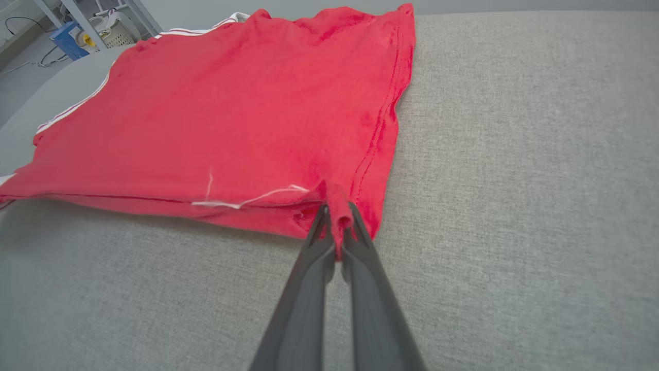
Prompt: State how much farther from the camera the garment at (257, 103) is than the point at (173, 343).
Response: 6.4 centimeters.

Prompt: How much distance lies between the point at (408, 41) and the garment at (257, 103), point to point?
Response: 13.8 centimeters.

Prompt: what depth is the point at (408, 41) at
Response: 21.3 centimeters.

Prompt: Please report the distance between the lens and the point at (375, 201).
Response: 14.8 centimeters.

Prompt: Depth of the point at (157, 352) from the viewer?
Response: 15.1 centimeters.

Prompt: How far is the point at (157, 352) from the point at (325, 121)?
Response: 18.5 centimeters.

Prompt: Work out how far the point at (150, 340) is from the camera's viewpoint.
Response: 15.5 centimeters.

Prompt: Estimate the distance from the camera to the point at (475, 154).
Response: 16.1 centimeters.

